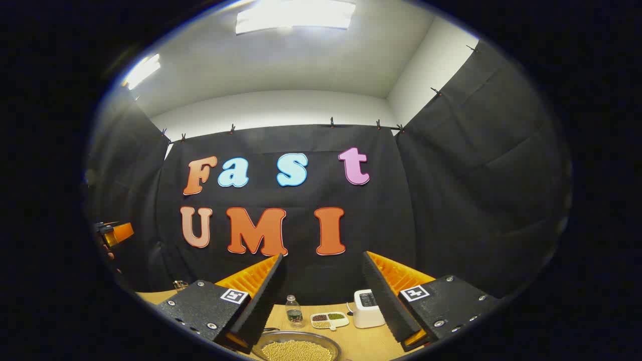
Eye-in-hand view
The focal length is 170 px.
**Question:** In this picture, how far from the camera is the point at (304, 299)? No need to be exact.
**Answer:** 714 mm.

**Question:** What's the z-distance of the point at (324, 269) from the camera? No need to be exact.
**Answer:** 767 mm.

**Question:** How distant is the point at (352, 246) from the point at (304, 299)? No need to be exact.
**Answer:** 422 mm.

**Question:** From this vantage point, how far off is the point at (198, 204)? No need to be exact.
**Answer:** 788 mm.

